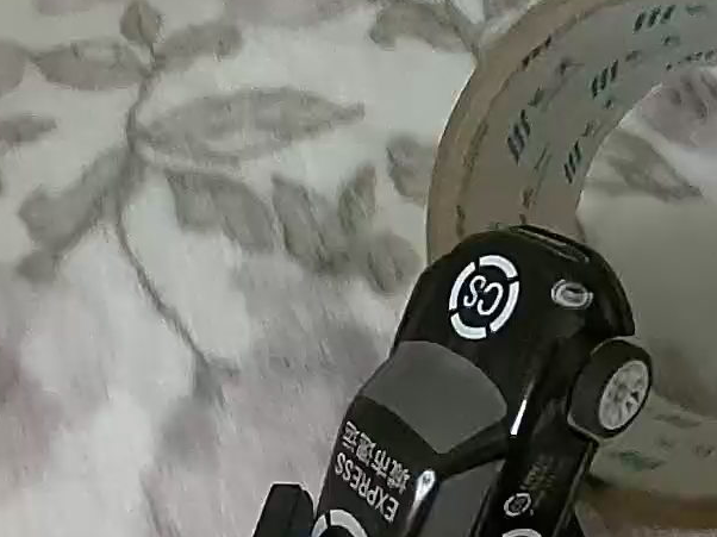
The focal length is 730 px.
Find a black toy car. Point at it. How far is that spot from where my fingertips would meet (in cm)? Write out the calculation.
Where the fingertips would meet: at (410, 504), depth ~ 13.1 cm
Black toy car: at (462, 454), depth ~ 9.0 cm
Ahead = object depth - fingertip depth = 9.0 - 13.1 = -4.1 cm
Right of the fingertips ~ 0.7 cm
Down from the fingertips ~ -1.7 cm
Straight-line distance = sqrt(ahead**2 + right**2 + down**2) = sqrt((-4.1)**2 + 0.7**2 + (-1.7)**2) = 4.5 cm
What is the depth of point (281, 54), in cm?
20.1
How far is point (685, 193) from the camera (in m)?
0.184
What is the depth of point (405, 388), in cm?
9.8
